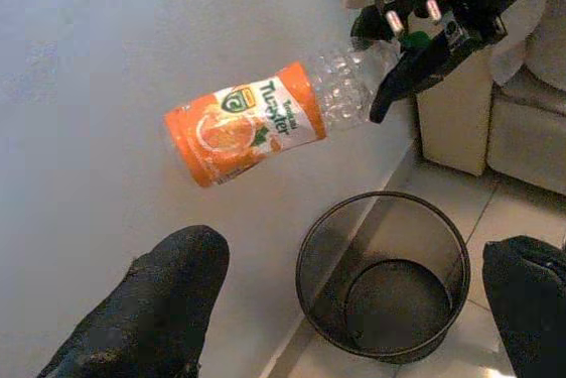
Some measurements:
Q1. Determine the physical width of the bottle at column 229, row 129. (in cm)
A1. 4.8

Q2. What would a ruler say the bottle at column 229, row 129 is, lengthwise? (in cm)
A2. 15.2

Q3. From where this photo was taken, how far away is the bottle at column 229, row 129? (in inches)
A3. 10.3

